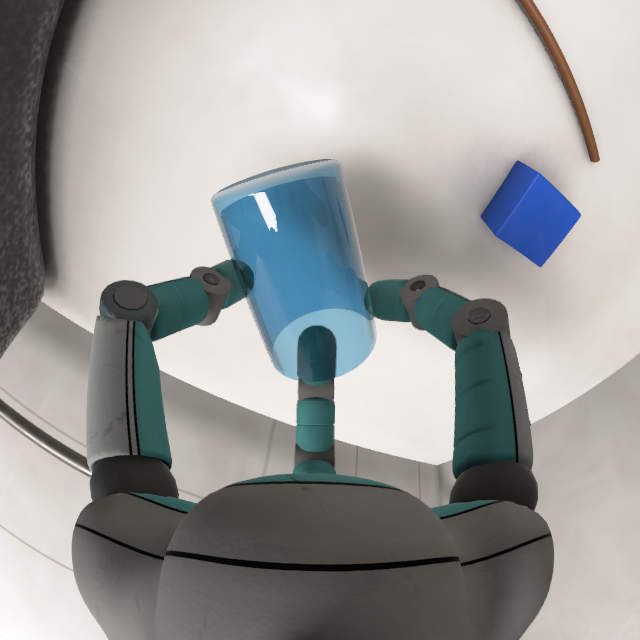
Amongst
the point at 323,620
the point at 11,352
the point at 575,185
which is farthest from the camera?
the point at 11,352

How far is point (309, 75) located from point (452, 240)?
6.79 inches

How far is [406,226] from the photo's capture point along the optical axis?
0.722 ft

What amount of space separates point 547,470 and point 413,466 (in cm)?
82.8

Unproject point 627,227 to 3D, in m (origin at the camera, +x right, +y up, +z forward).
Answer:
(0.320, 0.096, 0.164)

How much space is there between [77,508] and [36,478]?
0.20 metres

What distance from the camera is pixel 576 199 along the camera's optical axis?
0.549 feet

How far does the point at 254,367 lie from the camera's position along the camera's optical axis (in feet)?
1.25

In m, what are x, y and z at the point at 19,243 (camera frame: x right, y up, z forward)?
(-0.327, 0.083, 0.183)

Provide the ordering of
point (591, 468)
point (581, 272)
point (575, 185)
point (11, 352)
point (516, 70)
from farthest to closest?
point (591, 468) → point (11, 352) → point (581, 272) → point (575, 185) → point (516, 70)

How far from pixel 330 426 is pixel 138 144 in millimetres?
265

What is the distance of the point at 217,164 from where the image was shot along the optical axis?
0.20 metres

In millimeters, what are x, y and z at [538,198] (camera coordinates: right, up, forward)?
(154, 86, 150)

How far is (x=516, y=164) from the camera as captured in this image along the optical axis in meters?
0.16

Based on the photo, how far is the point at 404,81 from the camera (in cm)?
14.1

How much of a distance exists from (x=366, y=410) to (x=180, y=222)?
367 mm

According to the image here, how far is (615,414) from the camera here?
2.591 feet

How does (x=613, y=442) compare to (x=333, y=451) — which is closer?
(x=333, y=451)

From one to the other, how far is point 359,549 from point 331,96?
21.9 cm

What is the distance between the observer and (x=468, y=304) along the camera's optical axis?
100 mm

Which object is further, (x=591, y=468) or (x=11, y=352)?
(x=591, y=468)

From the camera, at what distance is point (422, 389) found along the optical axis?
1.248 ft
